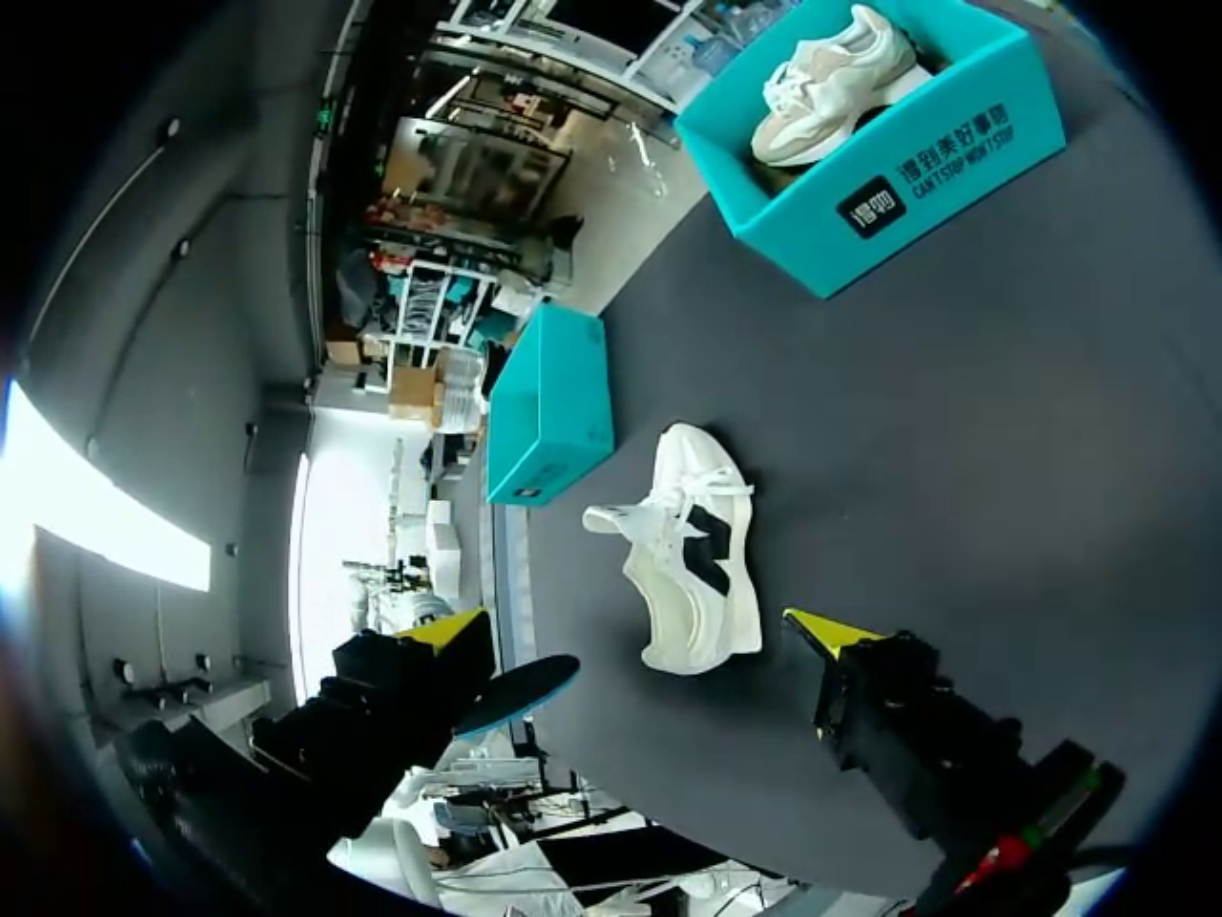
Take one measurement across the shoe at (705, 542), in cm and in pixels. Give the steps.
Physical size: about 14.5 cm
Endpoints: (627, 576), (750, 523)
Size in pixels = sqrt((750 - 627)^2 + (576 - 523)^2) = 134 px
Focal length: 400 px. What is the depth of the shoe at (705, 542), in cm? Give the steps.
Distance from the camera = focal length * physical size / size in pixels = 400 * 14.5 / 134 = 43.3 cm
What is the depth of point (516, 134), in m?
3.424
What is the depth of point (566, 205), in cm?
363.1
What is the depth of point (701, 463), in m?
0.439
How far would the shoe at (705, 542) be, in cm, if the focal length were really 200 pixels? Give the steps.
Distance from the camera = focal length * physical size / size in pixels = 200 * 14.5 / 134 = 21.6 cm
